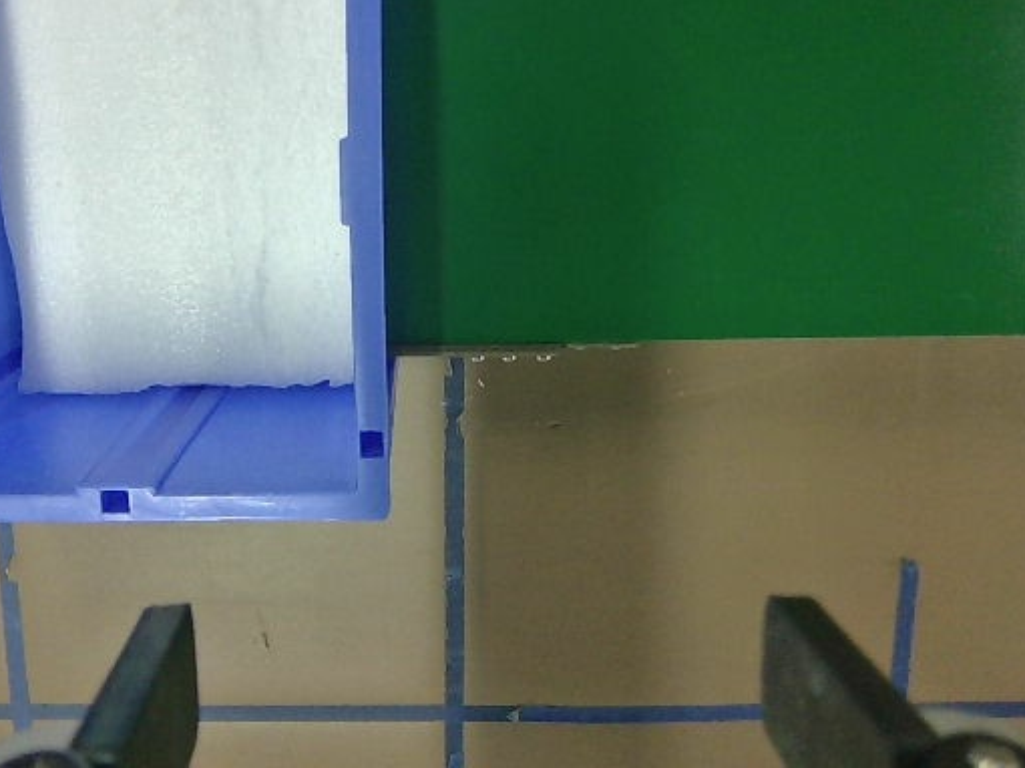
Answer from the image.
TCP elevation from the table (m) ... 0.31
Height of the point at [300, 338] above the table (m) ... 0.04
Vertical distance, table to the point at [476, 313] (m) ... 0.07
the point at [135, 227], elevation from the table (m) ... 0.04
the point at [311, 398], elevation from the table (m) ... 0.05
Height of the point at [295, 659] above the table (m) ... 0.00
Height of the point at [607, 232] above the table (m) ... 0.07
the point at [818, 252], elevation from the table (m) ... 0.07
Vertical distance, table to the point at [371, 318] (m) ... 0.14
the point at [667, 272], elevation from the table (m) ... 0.07
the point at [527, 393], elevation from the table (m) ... 0.00
